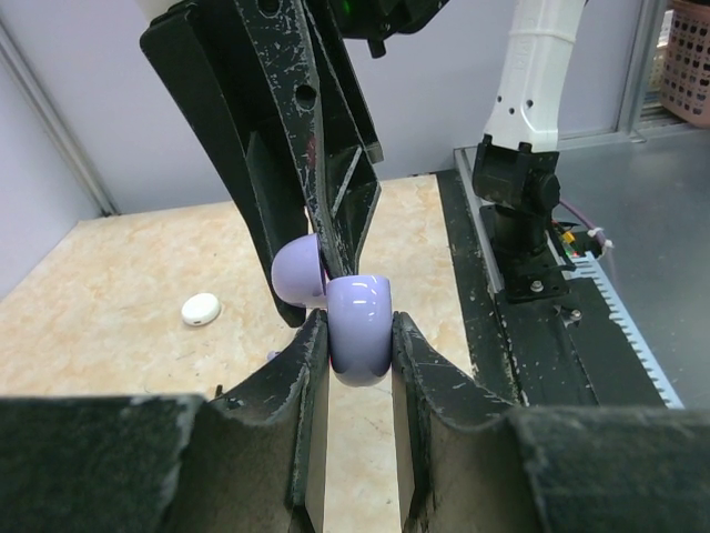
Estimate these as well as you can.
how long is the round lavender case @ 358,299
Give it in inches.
1.3
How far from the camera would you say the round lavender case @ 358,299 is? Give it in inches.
5.0
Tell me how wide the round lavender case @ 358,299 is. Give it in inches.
0.7
